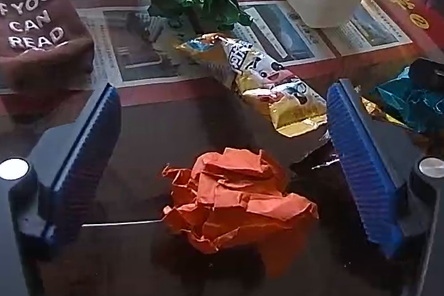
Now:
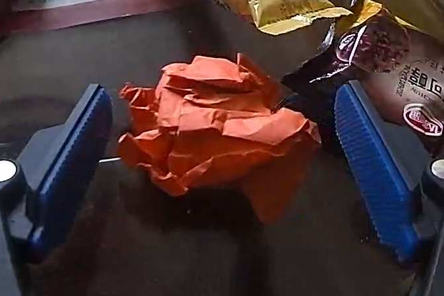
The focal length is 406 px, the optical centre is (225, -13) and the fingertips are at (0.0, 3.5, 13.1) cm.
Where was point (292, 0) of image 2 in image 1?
[303, 106]
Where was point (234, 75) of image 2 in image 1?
[256, 166]
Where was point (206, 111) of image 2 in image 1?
[234, 193]
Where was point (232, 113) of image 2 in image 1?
[254, 195]
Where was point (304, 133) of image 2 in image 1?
[307, 212]
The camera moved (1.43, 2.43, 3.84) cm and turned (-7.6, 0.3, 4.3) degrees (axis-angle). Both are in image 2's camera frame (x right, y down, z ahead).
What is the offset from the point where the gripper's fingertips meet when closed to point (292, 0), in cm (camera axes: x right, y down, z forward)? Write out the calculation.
In image 1: (303, 106)
Lens distortion: too large to triangulate
Depth ≈ 15.7 cm
Right of the camera = (x − centre x) × depth ÷ focal length = (292 − 225) × 15.7 ÷ 406 = 2.6 cm
Down from the camera = (y − centre y) × depth ÷ focal length = (0 − (-13)) × 15.7 ÷ 406 = 0.5 cm
From the fingertips = (right, down, depth) − fingertips = (2.6, 0.5, 15.7) − (0.0, 3.5, 13.1) = (2.6, -3.0, 2.6) cm
Between the fingers? no
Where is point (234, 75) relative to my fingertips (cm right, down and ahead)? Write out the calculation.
In image 1: (256, 166)
Lens distortion: too large to triangulate
Depth ≈ 12.9 cm
Right of the camera = (x − centre x) × depth ÷ focal length = (234 − 225) × 12.9 ÷ 406 = 0.3 cm
Down from the camera = (y − centre y) × depth ÷ focal length = (75 − (-13)) × 12.9 ÷ 406 = 2.8 cm
From the fingertips = (right, down, depth) − fingertips = (0.3, 2.8, 12.9) − (0.0, 3.5, 13.1) = (0.3, -0.7, -0.2) cm
Between the fingers? yes
